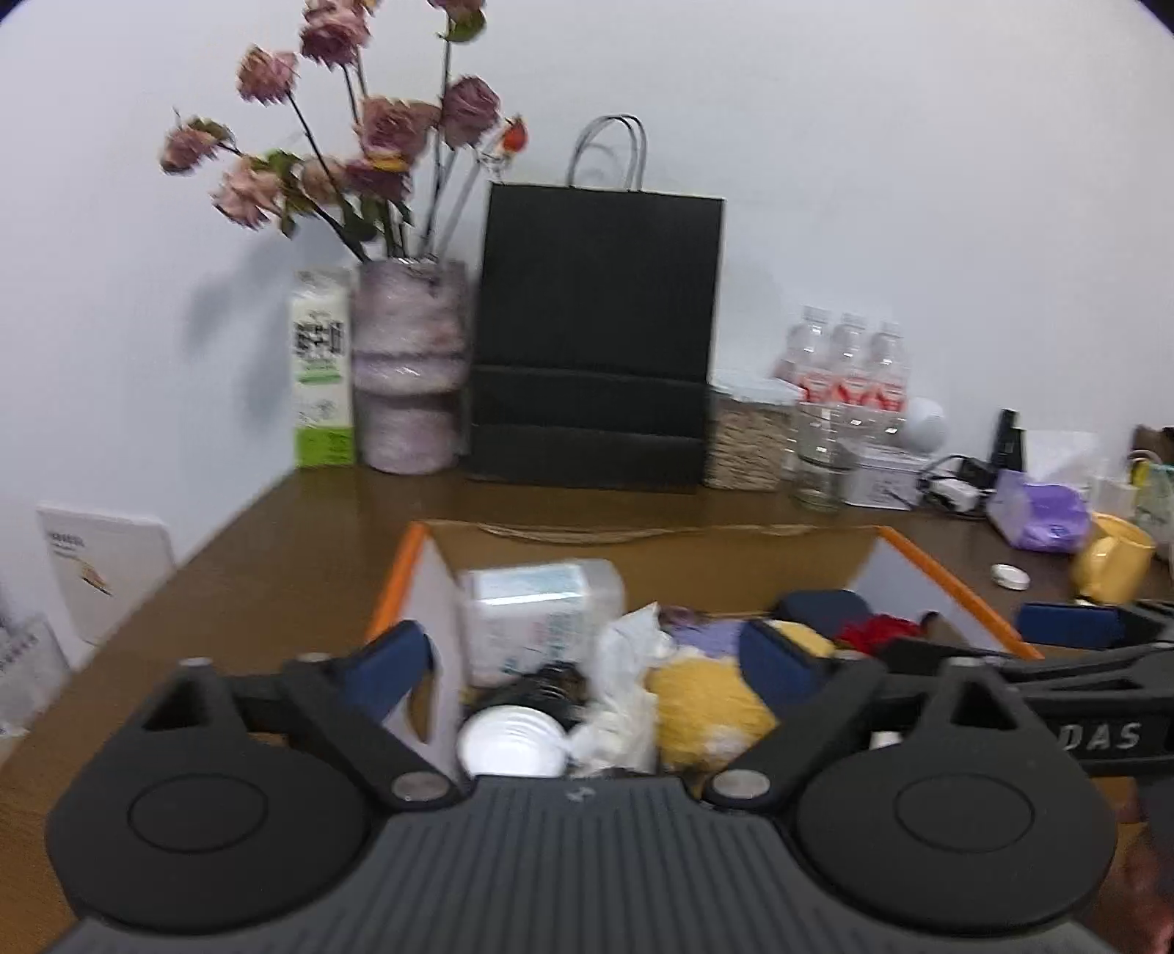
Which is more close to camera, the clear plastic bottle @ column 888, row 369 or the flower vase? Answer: Pretty sure it's the flower vase.
